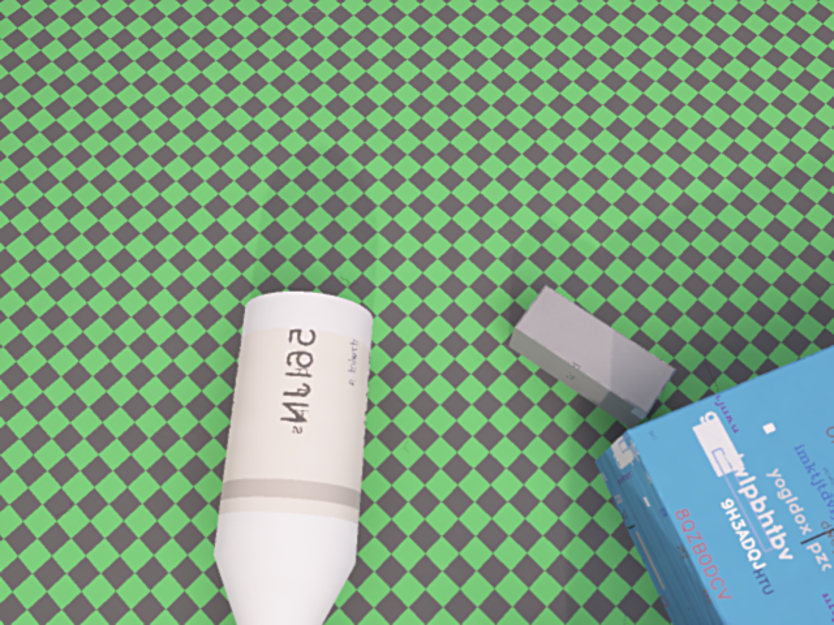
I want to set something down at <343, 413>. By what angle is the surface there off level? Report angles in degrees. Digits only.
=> 47
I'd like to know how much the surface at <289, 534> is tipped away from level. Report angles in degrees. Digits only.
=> 11
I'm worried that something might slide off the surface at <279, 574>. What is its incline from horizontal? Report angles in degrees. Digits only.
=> 26
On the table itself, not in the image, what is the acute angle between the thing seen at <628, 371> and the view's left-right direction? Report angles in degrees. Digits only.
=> 36
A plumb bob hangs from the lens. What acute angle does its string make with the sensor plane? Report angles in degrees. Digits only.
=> 70
